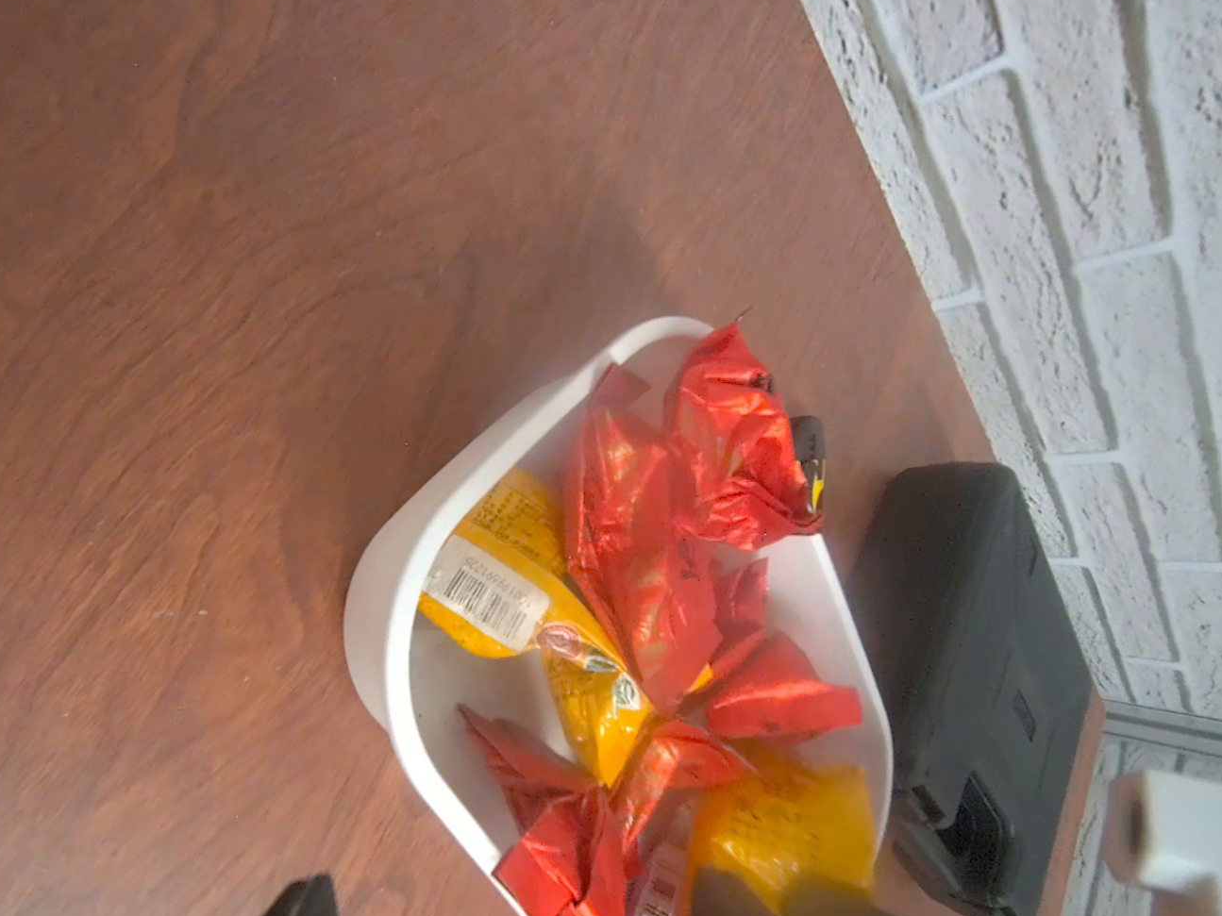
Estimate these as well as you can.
[request] one word, left or right: which side of the white storage box at <391, 641> is the red sachet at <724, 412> on in the picture?
Options: right | left
[reply] right
[request] Is the red sachet under 7 centimetres across?
Options: No | Yes
[reply] Yes
[request] Take the white storage box at <391, 641> as the reference point: in the frame, is the red sachet up or down from it?
Options: down | up
[reply] up
